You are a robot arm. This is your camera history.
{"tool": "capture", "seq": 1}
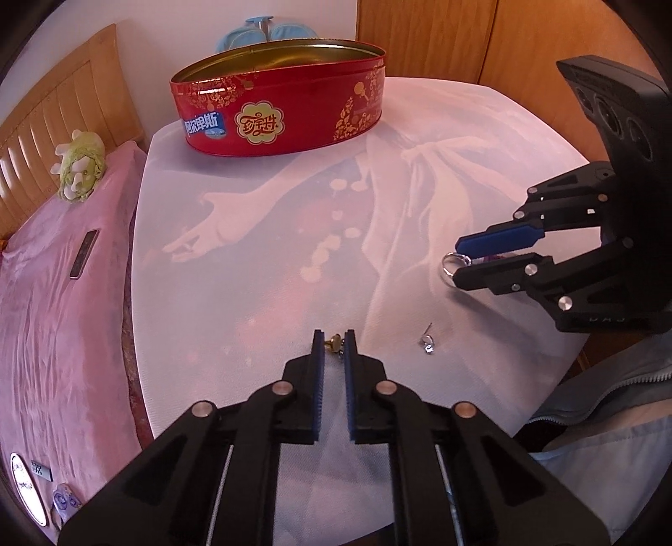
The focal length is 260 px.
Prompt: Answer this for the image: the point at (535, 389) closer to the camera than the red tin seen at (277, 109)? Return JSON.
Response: {"answer": true}

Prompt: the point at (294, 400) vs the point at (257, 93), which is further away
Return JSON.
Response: {"answer": "point at (257, 93)"}

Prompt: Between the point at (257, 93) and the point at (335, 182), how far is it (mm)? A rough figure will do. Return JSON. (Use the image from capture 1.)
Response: {"answer_mm": 101}

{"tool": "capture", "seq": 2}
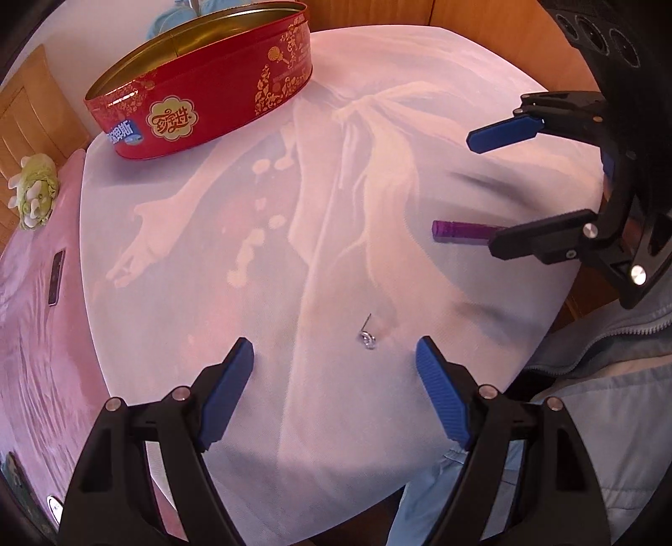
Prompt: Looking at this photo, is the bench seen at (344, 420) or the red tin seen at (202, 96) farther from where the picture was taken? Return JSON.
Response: {"answer": "red tin"}

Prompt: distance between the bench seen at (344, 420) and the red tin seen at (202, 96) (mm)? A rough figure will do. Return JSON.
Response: {"answer_mm": 233}

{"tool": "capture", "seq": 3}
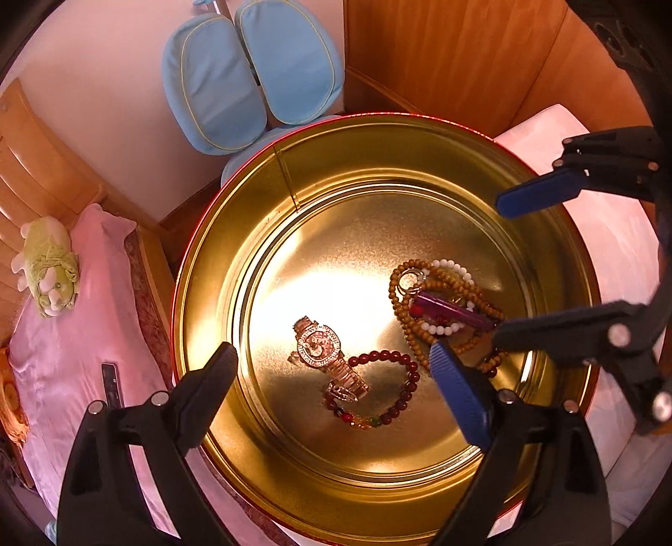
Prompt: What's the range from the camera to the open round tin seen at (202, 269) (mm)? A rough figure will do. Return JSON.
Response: {"answer_mm": 142}

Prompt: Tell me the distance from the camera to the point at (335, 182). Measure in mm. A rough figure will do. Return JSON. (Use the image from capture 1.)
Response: {"answer_mm": 198}

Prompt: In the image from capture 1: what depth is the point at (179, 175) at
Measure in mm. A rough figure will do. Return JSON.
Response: {"answer_mm": 209}

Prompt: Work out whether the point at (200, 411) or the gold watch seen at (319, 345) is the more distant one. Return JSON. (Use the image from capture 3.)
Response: {"answer": "gold watch seen at (319, 345)"}

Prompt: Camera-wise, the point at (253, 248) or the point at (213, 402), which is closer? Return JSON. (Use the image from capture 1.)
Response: {"answer": "point at (213, 402)"}

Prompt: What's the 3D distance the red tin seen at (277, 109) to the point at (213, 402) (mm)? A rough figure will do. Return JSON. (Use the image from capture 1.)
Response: {"answer_mm": 216}

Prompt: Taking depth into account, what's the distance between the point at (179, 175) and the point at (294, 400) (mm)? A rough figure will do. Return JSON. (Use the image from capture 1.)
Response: {"answer_mm": 239}

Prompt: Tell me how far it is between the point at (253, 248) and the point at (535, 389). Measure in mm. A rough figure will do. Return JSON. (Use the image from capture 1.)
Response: {"answer_mm": 206}

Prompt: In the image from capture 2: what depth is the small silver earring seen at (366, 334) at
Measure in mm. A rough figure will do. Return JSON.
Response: {"answer_mm": 129}

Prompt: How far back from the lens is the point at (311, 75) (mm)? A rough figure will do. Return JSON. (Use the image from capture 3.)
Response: {"answer_mm": 503}

